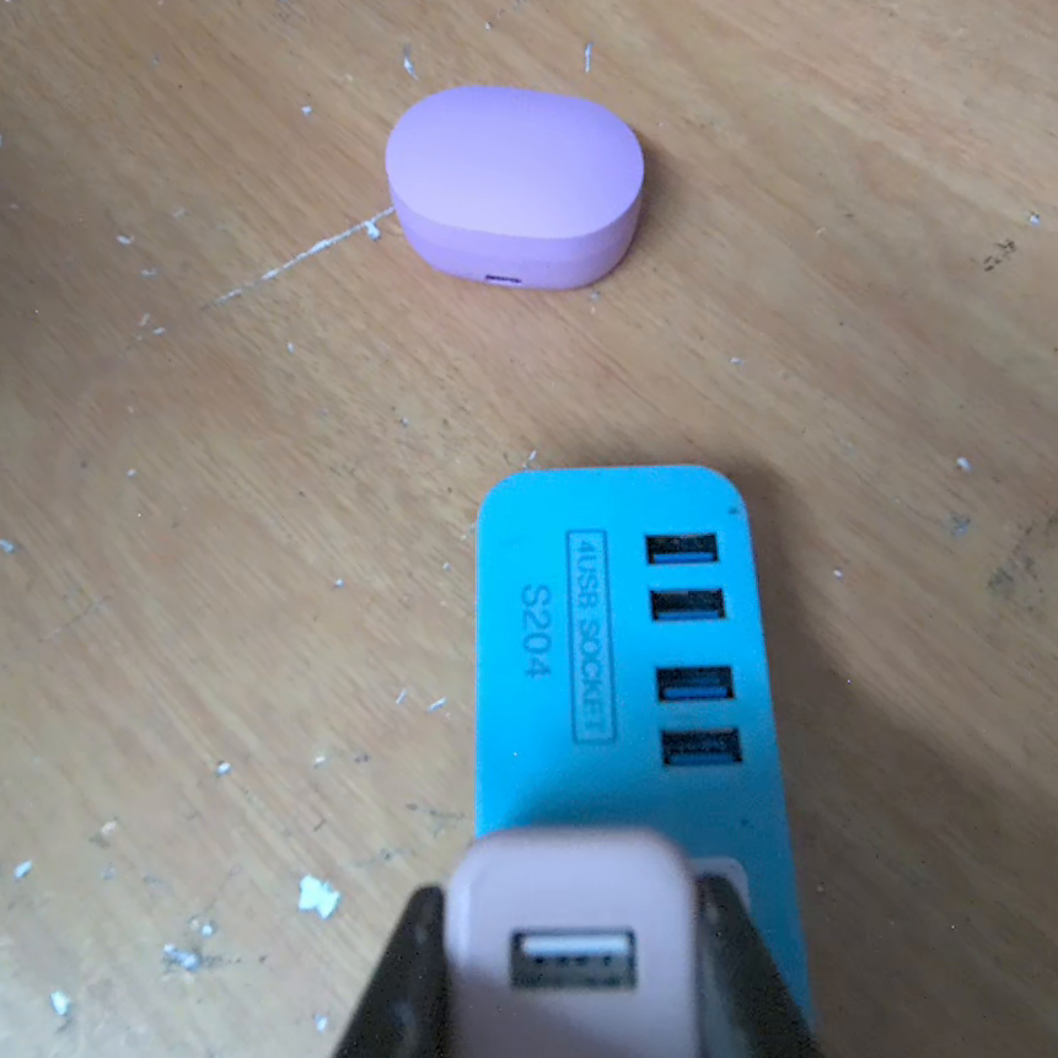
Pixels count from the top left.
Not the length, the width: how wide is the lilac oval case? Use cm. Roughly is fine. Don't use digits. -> Six centimetres
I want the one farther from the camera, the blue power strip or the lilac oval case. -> The lilac oval case
